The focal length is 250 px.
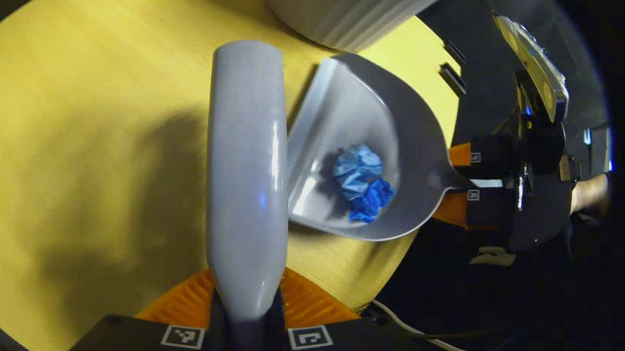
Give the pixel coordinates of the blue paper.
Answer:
(361, 181)

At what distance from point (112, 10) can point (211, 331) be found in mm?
375

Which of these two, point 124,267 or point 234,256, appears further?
point 124,267

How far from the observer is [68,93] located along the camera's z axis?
135 millimetres

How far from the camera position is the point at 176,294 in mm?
90

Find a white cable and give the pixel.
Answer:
(450, 347)

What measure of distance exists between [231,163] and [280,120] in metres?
0.034

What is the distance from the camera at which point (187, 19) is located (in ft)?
0.651

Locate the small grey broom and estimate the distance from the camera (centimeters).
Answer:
(248,169), 9.9 centimeters

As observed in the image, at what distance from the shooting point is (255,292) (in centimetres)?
9.2

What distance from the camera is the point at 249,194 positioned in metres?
0.098

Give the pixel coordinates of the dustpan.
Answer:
[363,132]

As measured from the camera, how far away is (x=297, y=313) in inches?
3.58

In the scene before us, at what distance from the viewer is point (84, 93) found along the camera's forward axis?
14.4 centimetres

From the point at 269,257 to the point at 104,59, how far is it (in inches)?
10.73

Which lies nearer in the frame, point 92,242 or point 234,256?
point 234,256

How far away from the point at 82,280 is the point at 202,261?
13.4 centimetres

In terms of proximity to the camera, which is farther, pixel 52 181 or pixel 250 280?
pixel 52 181

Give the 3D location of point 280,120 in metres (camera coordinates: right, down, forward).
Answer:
(-0.014, -0.030, 0.111)

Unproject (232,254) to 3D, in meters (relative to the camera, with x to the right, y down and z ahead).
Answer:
(-0.032, 0.039, 0.093)

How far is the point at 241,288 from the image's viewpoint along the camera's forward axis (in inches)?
3.57
